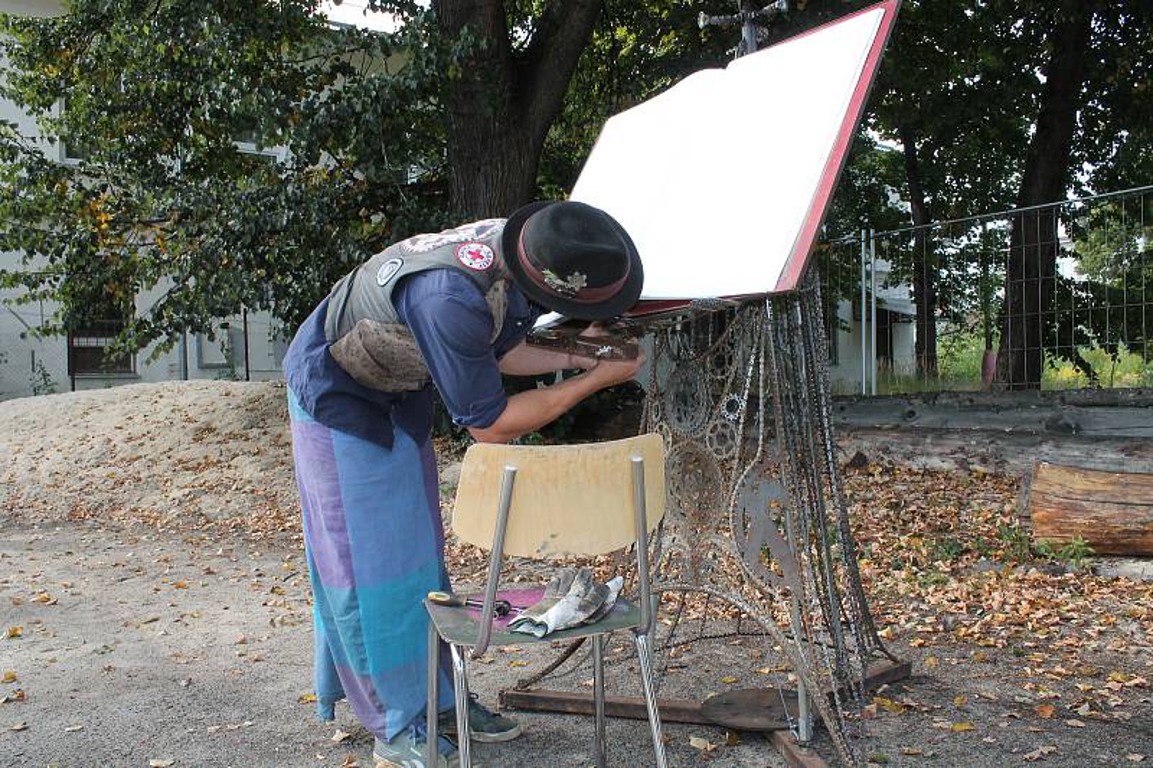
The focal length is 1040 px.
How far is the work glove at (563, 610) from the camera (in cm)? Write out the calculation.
Edge pixels: (506, 628), (623, 578)
Physical size ≈ 29.7 cm
Apparent size = √((623 − 506)² + (628 − 578)²) = 127 px
Depth = focal length × physical size / apparent size = 1040 × 29.7 / 127 = 243.2 cm
